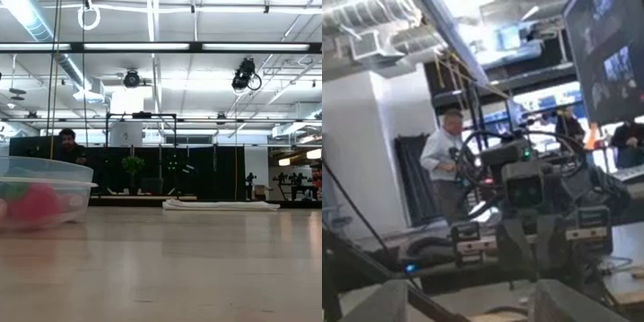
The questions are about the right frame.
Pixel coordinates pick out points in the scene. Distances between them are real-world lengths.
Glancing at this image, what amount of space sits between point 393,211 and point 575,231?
4539 mm

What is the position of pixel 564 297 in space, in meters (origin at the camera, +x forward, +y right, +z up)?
(0.095, 0.015, -0.026)

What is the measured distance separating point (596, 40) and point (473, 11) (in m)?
3.475

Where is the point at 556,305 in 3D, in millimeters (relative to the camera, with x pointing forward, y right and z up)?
(92, 13, -26)

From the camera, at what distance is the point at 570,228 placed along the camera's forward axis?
595mm

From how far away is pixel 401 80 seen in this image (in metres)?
5.085

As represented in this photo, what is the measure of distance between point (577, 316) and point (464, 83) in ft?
16.503

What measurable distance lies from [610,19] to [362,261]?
0.707 meters

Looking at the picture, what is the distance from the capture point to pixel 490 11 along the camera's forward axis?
493.4cm

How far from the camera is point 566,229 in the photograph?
0.591 meters

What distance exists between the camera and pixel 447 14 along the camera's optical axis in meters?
4.117

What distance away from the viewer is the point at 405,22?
4601mm

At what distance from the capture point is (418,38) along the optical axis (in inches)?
191.29

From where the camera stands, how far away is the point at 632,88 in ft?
3.440

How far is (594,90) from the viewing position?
1.267 m

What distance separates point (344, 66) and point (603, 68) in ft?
13.506

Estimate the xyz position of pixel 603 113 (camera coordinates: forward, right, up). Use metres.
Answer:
(1.228, 0.274, 0.105)
